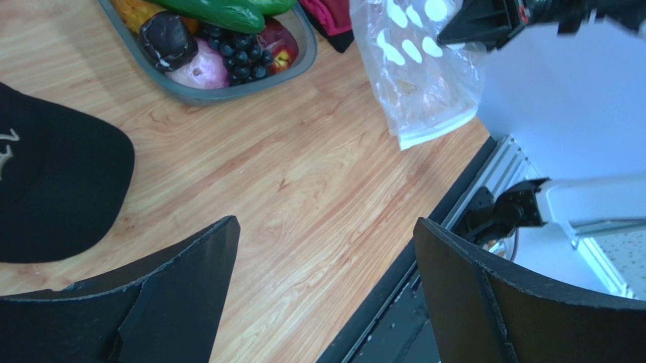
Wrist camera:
[request] Gripper needs to go left or right to reach the black cap? Format: JSON
[reply] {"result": "left"}
[request] Do we move right or left to line up with the bag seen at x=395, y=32? Format: JSON
[reply] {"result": "right"}
[request] In the approach direction, what's the distance between the fingertips and the black cap? [mm] Format: JSON
[reply] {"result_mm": 152}
